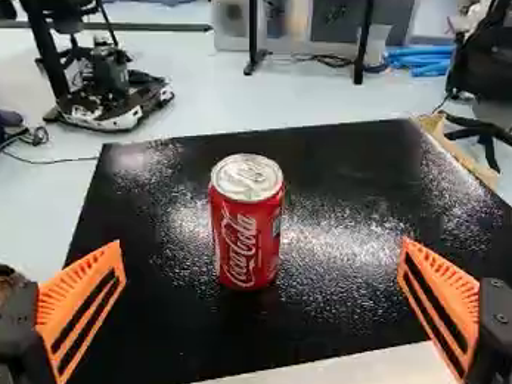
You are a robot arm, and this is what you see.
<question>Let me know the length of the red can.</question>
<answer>11.6 cm</answer>
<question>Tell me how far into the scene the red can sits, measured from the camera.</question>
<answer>25.6 cm</answer>
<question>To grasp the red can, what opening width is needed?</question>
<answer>5.5 cm</answer>
